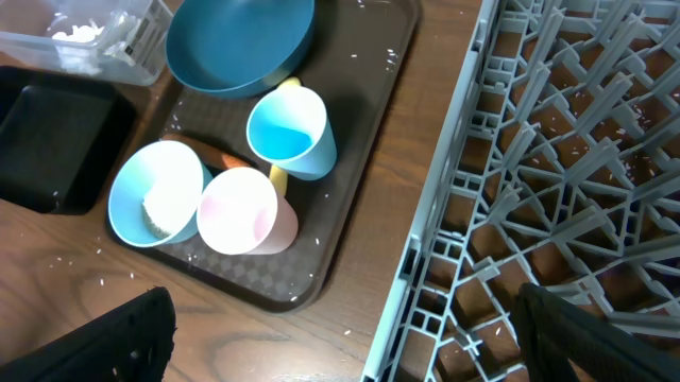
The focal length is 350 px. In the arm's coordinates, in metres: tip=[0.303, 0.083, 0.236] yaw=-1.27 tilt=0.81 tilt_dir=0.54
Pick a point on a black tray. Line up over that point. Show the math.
Black tray: pixel (347, 70)
Going straight down, the gripper lands at: (391, 315)
Error right in the picture ≈ -0.047 m
Error up in the picture ≈ 0.276 m
Picture right, in the arm's axes = (cos(yaw), sin(yaw)) = (cos(-1.27), sin(-1.27)) = (0.296, -0.955)
Picture up, in the arm's axes = (-sin(yaw), cos(yaw)) = (0.955, 0.296)
Move = error right × picture right + error up × picture up = -0.047 × (0.296, -0.955) + 0.276 × (0.955, 0.296) = (0.250, 0.127) m
Target = tip + move = (0.303, 0.083) + (0.250, 0.127) = (0.553, 0.210) m
Distance to move = √(0.250² + 0.127²) = 0.280 m
Already lined up (within 0.02 m)? 0.280 ≥ 0.02, so no
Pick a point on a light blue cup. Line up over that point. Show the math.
Light blue cup: pixel (166, 162)
Going straight down, the gripper lands at: (391, 315)
Error right in the picture ≈ -0.260 m
Error up in the picture ≈ 0.168 m
Picture right, in the arm's axes = (cos(yaw), sin(yaw)) = (cos(-1.27), sin(-1.27)) = (0.296, -0.955)
Picture up, in the arm's axes = (-sin(yaw), cos(yaw)) = (0.955, 0.296)
Move = error right × picture right + error up × picture up = -0.260 × (0.296, -0.955) + 0.168 × (0.955, 0.296) = (0.083, 0.298) m
Target = tip + move = (0.303, 0.083) + (0.083, 0.298) = (0.386, 0.381) m
Distance to move = √(0.083² + 0.298²) = 0.309 m
Already lined up (within 0.02 m)? 0.309 ≥ 0.02, so no
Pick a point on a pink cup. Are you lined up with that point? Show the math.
Pink cup: pixel (247, 218)
Going straight down, the gripper lands at: (391, 315)
Error right in the picture ≈ -0.153 m
Error up in the picture ≈ 0.097 m
Picture right, in the arm's axes = (cos(yaw), sin(yaw)) = (cos(-1.27), sin(-1.27)) = (0.296, -0.955)
Picture up, in the arm's axes = (-sin(yaw), cos(yaw)) = (0.955, 0.296)
Move = error right × picture right + error up × picture up = -0.153 × (0.296, -0.955) + 0.097 × (0.955, 0.296) = (0.047, 0.175) m
Target = tip + move = (0.303, 0.083) + (0.047, 0.175) = (0.350, 0.258) m
Distance to move = √(0.047² + 0.175²) = 0.181 m
Lined up (within 0.02 m)? 0.181 ≥ 0.02, so no
